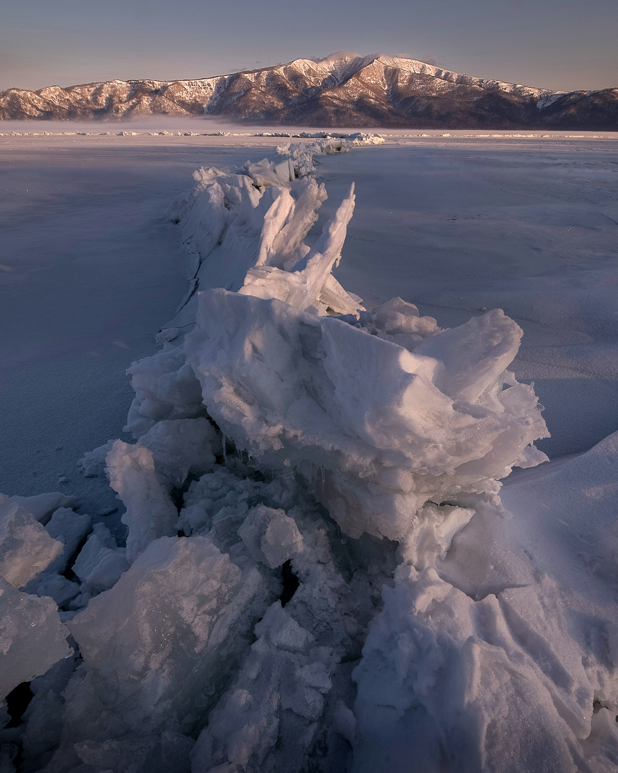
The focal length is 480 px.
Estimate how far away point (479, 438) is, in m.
1.484
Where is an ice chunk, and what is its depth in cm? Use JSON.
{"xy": [364, 404], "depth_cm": 146.6}
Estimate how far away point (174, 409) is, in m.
2.078
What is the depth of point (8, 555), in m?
1.360
